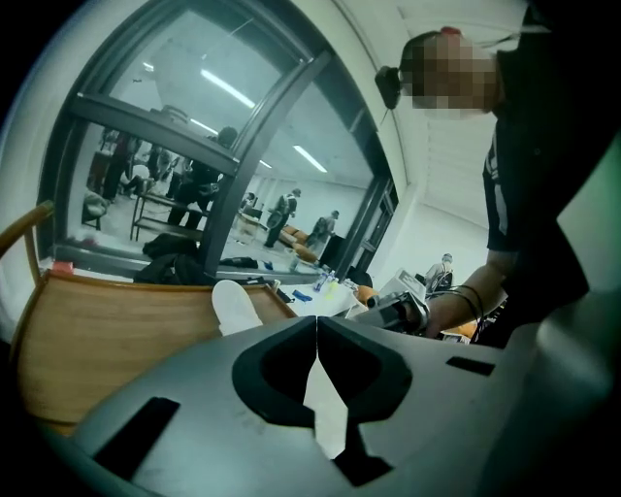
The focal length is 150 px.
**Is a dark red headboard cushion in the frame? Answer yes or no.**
No

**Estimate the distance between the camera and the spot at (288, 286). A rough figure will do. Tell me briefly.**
I'd say 4 feet.

